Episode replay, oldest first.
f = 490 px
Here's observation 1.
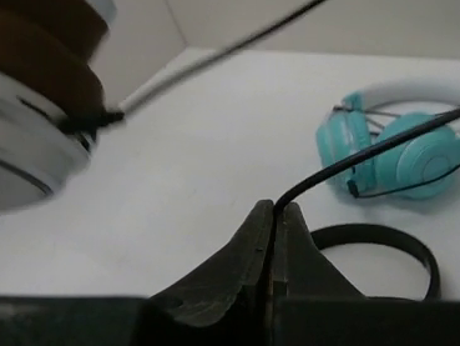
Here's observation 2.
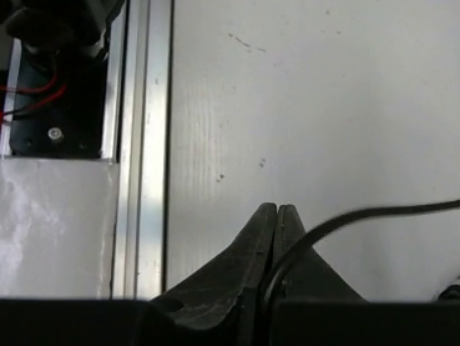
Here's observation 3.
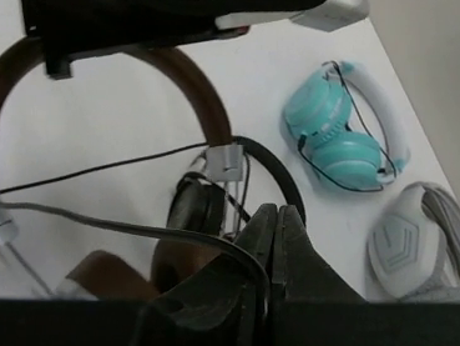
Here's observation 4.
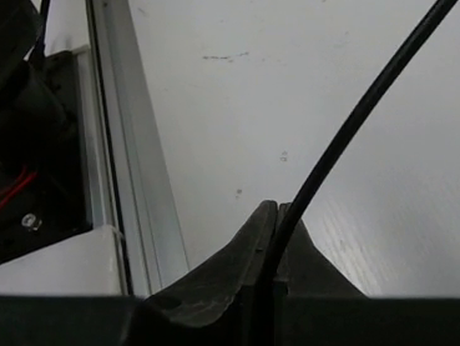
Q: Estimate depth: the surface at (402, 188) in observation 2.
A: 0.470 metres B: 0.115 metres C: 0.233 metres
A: A
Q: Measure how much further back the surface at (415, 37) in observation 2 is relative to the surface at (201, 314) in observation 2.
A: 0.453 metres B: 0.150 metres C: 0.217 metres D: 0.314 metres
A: A
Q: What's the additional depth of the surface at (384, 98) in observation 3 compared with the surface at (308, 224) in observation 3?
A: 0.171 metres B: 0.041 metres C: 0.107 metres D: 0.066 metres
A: C
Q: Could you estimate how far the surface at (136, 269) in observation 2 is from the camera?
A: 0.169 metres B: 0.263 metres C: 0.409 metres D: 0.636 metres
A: C
